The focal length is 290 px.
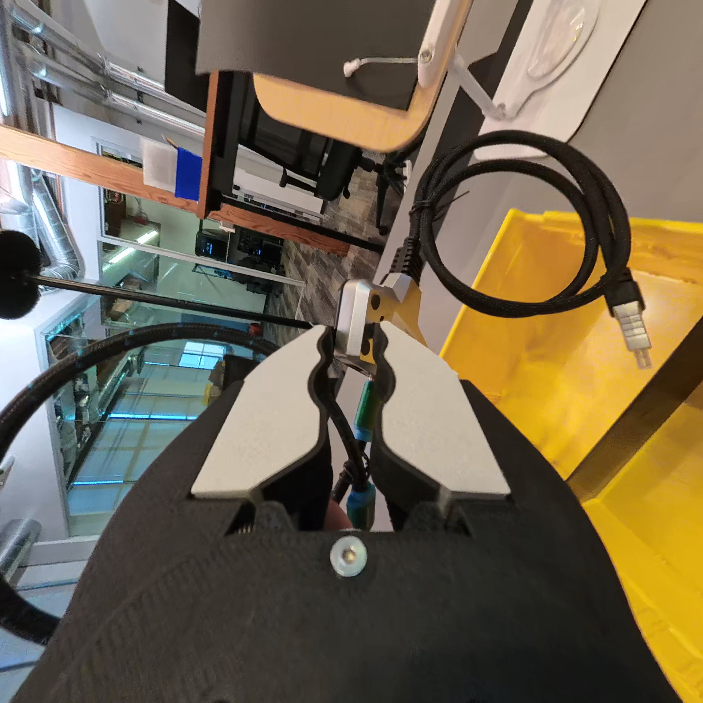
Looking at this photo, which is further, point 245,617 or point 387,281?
point 387,281

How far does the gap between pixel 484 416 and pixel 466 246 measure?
0.427 meters

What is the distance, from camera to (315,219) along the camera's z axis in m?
3.996

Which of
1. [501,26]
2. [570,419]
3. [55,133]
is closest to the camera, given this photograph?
[570,419]

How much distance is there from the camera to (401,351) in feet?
0.350

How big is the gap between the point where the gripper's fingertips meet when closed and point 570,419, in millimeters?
264

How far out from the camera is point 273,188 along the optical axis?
3.581m

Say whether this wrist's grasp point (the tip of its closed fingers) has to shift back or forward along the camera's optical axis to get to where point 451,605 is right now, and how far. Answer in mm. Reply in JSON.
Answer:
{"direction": "back", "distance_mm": 99}

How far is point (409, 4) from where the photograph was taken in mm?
277

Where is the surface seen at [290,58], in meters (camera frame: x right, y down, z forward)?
(-0.071, -0.341, 0.343)

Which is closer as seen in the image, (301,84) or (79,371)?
(79,371)

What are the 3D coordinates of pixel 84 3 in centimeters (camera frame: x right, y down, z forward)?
(-259.3, -337.4, 285.9)

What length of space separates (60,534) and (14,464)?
4.274ft

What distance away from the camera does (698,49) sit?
235 mm

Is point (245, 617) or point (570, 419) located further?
point (570, 419)

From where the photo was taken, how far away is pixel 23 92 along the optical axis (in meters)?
2.025

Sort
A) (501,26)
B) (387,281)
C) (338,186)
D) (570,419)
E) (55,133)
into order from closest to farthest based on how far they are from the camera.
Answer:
1. (387,281)
2. (570,419)
3. (501,26)
4. (338,186)
5. (55,133)

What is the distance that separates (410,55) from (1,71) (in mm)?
3145

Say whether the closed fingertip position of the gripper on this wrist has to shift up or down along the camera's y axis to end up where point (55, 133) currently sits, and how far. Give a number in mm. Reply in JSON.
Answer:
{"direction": "up", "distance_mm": 2071}

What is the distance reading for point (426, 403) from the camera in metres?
0.084

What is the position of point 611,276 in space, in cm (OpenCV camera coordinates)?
(13.6, -3.9, 15.4)

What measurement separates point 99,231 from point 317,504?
4426 mm

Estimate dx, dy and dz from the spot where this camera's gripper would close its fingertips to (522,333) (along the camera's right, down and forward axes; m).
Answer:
(0.185, -0.010, 0.177)

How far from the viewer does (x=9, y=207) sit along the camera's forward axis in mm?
2173

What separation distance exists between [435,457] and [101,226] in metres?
4.448

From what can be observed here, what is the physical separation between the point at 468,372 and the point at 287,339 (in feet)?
15.541

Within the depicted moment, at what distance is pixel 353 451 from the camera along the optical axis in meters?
0.148
